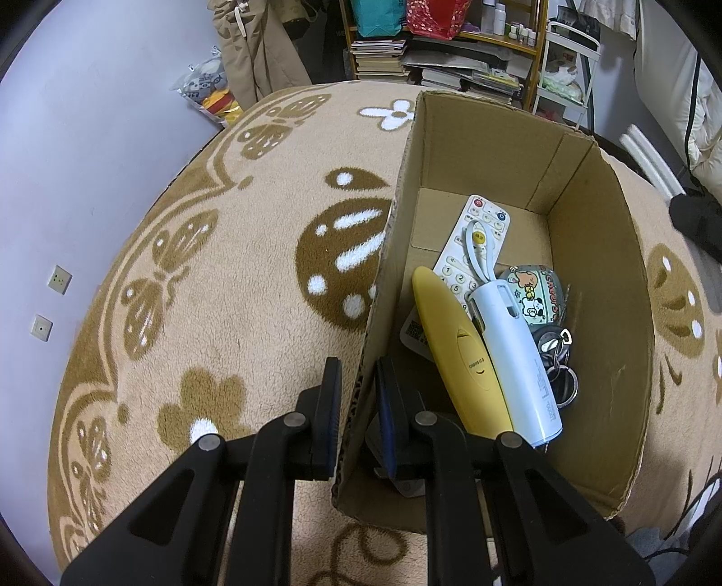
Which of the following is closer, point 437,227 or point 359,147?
point 437,227

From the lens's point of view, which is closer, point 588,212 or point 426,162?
point 588,212

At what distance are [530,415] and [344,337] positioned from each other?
0.459 ft

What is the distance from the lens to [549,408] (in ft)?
0.397

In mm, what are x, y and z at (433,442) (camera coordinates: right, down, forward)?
(21, 41, 67)

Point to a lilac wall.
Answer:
(90, 135)

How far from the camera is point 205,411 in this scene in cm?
19.5

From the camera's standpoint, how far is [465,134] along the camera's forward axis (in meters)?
0.178

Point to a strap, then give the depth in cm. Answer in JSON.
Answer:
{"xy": [490, 269], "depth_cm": 19.2}

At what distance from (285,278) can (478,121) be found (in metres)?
0.202

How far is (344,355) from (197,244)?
0.209 m

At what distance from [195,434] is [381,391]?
19.4cm

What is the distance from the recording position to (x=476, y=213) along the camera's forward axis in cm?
21.0

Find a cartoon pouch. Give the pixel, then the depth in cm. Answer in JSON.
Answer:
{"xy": [537, 293], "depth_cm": 17.7}

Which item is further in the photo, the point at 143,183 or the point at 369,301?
the point at 143,183

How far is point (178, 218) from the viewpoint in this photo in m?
0.304

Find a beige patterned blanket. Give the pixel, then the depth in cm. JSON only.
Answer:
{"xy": [226, 271], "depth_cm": 24.7}

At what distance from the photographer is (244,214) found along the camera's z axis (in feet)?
0.899

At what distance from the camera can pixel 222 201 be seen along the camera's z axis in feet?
0.967

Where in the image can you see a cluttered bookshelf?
(442, 50)

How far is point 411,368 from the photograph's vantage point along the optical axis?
0.189 metres

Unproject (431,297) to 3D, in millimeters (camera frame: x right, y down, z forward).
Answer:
(43, 2, 157)

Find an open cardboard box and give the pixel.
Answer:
(600, 253)
